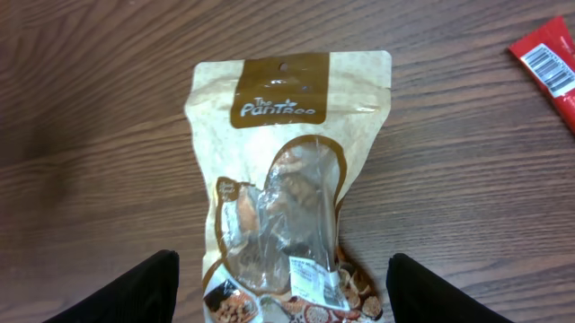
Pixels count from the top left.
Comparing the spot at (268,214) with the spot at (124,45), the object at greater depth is the spot at (124,45).
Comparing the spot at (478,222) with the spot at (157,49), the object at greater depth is the spot at (157,49).
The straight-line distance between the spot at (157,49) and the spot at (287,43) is 120 mm.
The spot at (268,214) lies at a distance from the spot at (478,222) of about 153 mm.
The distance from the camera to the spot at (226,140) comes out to 221 mm.
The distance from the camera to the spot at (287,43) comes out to 228 mm.
